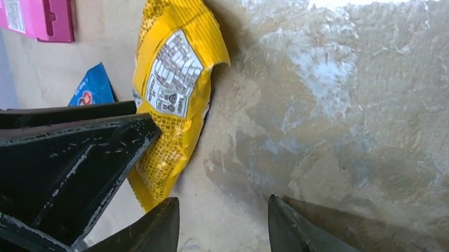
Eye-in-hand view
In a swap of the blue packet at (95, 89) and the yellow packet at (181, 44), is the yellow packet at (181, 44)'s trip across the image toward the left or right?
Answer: Left
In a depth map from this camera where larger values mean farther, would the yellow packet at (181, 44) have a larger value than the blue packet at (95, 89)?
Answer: No
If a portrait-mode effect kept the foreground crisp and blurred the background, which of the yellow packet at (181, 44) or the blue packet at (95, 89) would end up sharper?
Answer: The yellow packet
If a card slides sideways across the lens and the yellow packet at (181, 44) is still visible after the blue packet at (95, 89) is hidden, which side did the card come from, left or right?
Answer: Left
